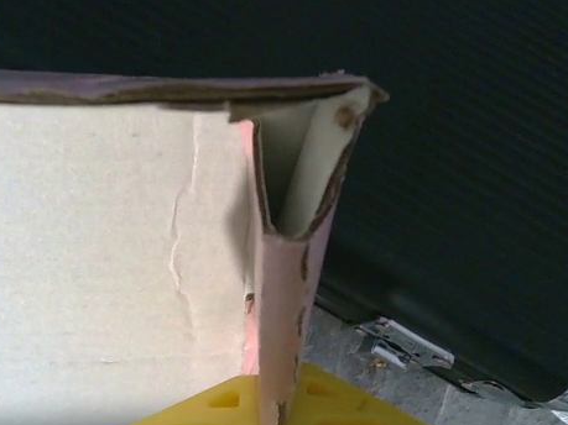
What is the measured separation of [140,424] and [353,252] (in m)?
0.077

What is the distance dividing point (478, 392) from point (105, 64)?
15.8 cm

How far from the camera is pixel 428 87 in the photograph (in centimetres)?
15.3

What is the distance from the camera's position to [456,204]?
0.466 ft

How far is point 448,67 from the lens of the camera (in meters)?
0.157

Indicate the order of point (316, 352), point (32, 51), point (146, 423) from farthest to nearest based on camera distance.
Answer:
1. point (316, 352)
2. point (32, 51)
3. point (146, 423)

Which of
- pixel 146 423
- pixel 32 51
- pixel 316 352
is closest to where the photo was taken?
pixel 146 423

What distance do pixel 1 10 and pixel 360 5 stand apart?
4.26 inches

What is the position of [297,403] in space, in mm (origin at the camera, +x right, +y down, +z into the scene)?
(2, 31, 79)

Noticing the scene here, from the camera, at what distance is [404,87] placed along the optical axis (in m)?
0.151

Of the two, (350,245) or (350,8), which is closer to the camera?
(350,245)

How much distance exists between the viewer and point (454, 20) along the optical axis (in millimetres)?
163

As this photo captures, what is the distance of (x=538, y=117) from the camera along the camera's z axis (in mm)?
157

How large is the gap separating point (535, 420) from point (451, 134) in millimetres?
127

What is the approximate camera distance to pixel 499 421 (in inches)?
7.59

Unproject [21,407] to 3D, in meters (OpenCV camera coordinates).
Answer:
(-0.076, 0.057, 0.136)

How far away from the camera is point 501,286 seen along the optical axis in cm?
13.6

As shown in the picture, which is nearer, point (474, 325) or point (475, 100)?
point (474, 325)

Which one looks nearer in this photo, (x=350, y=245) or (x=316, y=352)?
(x=350, y=245)

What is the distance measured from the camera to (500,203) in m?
0.145

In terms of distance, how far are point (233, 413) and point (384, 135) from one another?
96 millimetres

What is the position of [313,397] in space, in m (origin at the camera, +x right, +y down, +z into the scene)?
(0.005, 0.030, 0.079)

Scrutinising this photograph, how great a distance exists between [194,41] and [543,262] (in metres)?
0.120
